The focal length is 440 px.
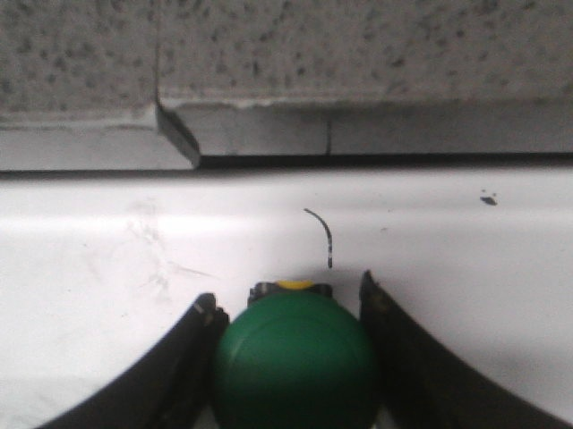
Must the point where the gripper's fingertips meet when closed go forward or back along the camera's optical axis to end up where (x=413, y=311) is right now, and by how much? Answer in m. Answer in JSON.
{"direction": "forward", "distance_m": 0.062}

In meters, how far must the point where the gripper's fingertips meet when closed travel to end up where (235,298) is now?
0.070

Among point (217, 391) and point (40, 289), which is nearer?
point (217, 391)

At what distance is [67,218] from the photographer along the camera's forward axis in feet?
0.623

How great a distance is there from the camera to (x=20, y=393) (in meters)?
0.180

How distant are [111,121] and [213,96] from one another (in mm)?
23

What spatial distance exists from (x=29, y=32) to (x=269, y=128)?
5.8cm

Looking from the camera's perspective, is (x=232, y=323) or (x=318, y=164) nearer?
(x=232, y=323)

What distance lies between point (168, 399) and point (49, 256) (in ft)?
0.471

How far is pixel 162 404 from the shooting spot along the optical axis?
6.8 cm

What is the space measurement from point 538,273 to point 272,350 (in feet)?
0.446

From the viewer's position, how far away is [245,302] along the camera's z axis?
0.182 metres

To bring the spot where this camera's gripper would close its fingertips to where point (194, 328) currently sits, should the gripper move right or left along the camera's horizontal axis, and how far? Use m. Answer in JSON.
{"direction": "left", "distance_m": 0.022}

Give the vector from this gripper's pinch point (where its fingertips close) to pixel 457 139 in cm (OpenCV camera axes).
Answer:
(4.4, -4.9, 0.4)

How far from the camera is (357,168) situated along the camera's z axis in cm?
18.9

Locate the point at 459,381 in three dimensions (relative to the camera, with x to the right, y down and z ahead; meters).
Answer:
(0.029, 0.029, 0.073)

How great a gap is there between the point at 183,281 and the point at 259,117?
103 mm

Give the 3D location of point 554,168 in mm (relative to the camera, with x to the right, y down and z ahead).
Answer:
(113, -15, 185)

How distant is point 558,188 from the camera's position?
0.599 ft

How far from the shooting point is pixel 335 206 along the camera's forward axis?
18.6 centimetres

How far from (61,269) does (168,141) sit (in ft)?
0.368

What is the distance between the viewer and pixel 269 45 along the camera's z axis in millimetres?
96

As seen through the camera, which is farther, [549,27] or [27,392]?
[27,392]

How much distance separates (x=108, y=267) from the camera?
0.611ft

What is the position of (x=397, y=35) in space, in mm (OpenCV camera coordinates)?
(25, -36, 95)
